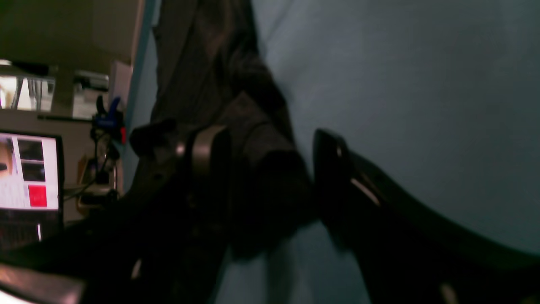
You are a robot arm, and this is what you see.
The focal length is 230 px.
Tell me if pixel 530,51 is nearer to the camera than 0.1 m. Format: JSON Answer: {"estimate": true}
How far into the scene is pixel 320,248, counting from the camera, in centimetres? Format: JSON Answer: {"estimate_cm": 11.3}
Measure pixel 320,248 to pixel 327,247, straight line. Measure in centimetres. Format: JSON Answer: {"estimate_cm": 0.4}
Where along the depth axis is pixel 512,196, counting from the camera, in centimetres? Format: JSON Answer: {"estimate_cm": 6.3}
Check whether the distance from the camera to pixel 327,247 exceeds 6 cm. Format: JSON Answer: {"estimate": true}
